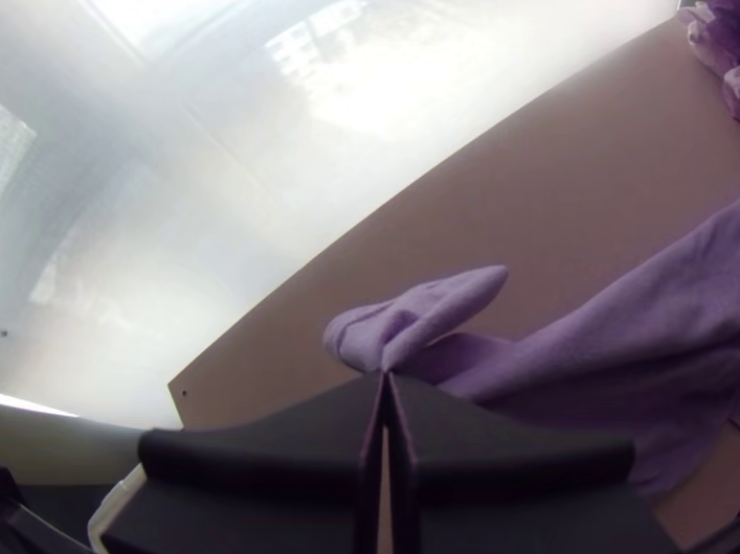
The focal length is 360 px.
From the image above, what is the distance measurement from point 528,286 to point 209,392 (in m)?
0.359

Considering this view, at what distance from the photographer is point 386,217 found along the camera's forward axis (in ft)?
1.240

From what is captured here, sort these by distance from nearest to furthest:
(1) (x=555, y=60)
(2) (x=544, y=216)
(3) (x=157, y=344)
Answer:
(2) (x=544, y=216), (1) (x=555, y=60), (3) (x=157, y=344)

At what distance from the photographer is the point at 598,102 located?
1.145 feet

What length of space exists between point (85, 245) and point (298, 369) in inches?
13.07

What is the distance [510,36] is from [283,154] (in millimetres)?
383

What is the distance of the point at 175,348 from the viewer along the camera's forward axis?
55.2 cm

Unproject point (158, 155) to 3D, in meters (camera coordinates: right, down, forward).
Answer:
(-0.249, -0.144, 0.355)

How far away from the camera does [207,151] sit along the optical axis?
0.386 meters

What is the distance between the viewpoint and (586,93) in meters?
0.358

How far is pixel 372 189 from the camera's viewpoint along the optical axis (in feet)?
1.698

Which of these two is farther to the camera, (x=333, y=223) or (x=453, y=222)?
(x=333, y=223)

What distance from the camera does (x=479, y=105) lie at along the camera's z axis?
444 millimetres

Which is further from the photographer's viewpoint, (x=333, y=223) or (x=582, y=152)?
(x=333, y=223)

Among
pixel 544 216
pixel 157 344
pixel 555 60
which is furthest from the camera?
pixel 157 344

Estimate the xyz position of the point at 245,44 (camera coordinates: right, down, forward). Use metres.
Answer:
(-0.137, -0.253, 0.316)

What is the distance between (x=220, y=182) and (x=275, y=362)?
0.781 feet

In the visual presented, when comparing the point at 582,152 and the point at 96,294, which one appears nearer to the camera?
the point at 582,152

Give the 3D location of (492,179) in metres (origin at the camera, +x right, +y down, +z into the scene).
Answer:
(0.128, -0.104, 0.357)

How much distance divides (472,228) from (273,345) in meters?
0.237

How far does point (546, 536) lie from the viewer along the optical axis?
0.031m

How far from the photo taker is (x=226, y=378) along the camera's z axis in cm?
37.2

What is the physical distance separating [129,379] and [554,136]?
77.8cm
